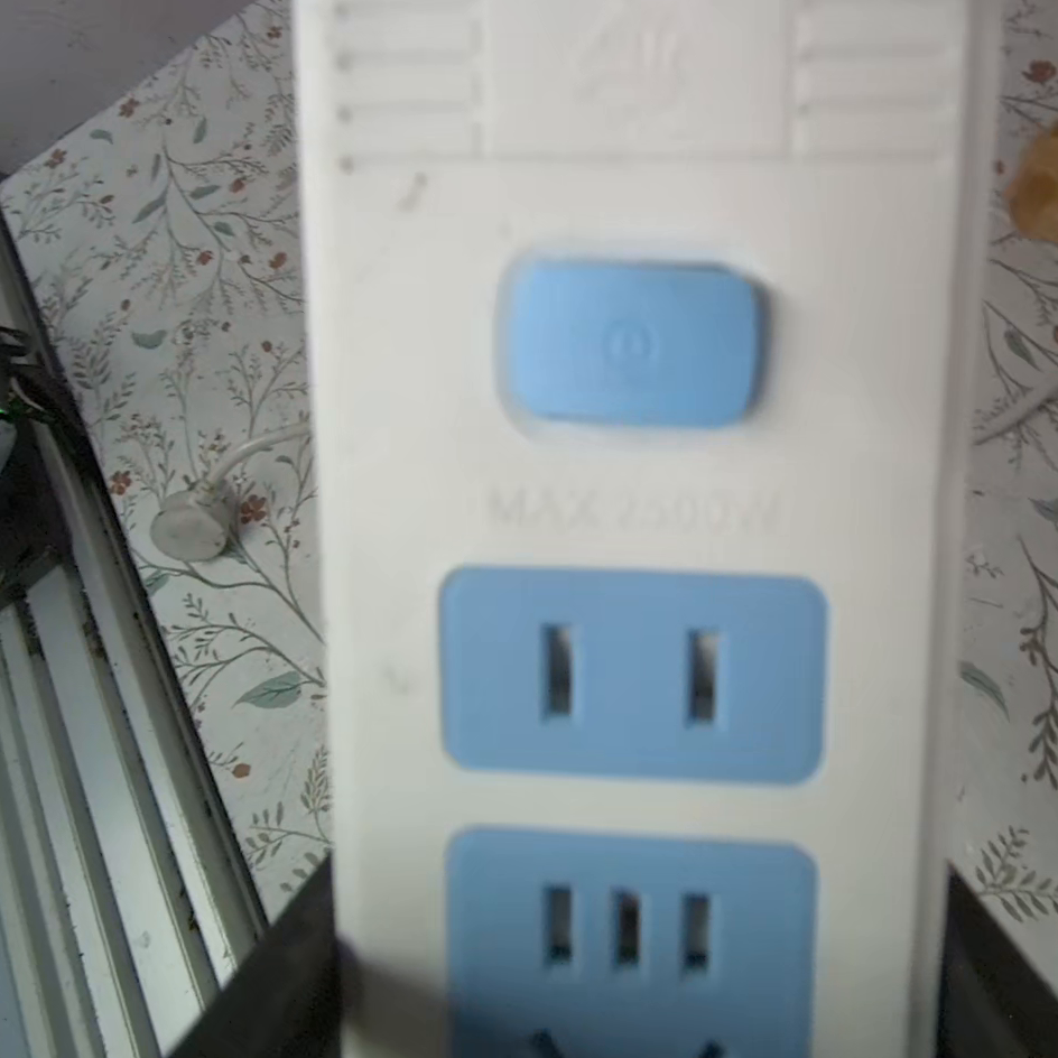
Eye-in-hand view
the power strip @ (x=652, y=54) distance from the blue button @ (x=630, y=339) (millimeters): 21
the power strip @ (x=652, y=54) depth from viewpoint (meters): 0.058
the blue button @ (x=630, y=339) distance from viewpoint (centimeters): 6.1
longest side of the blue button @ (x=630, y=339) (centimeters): 2.1
